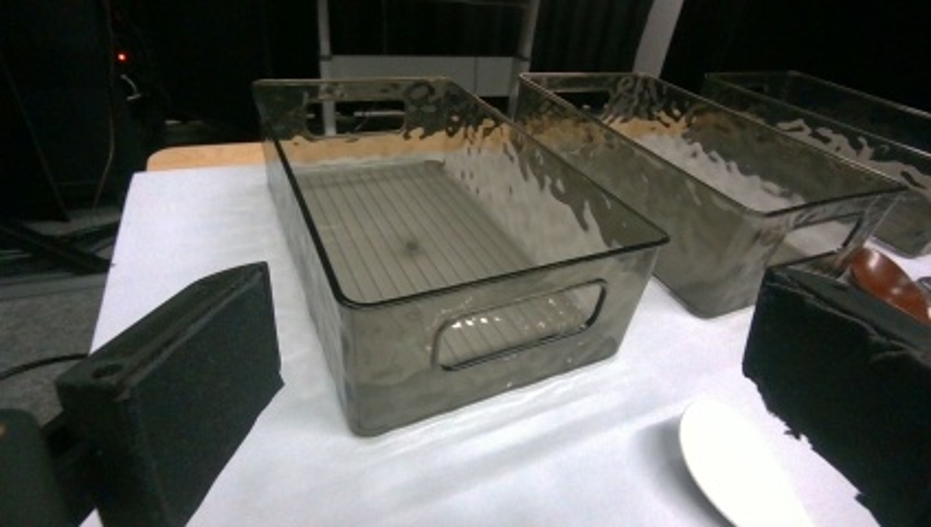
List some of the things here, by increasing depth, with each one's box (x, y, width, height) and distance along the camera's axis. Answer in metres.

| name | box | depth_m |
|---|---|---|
| white spoon | [678, 400, 134, 127] | 0.209 |
| clear gray plastic bin | [255, 79, 413, 356] | 0.316 |
| brown wooden spoon | [850, 248, 81, 77] | 0.334 |
| clear gray plastic bin | [516, 72, 389, 244] | 0.422 |
| clear gray plastic bin | [703, 70, 228, 187] | 0.499 |

